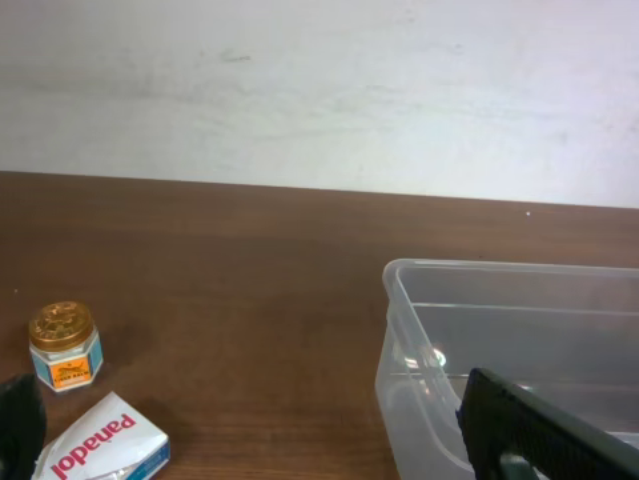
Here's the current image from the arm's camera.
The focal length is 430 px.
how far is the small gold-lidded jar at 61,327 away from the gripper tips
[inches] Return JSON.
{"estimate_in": 8.7}
